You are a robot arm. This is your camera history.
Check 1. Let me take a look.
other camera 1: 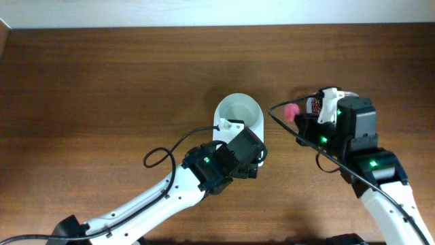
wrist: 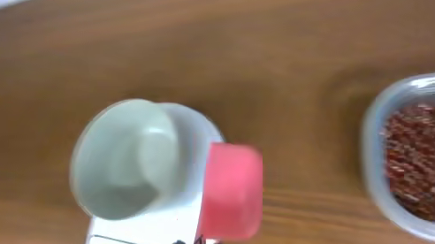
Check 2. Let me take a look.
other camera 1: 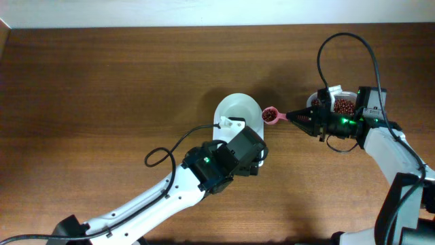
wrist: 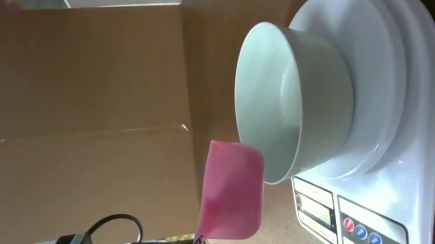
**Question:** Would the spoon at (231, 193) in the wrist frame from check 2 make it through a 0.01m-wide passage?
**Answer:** No

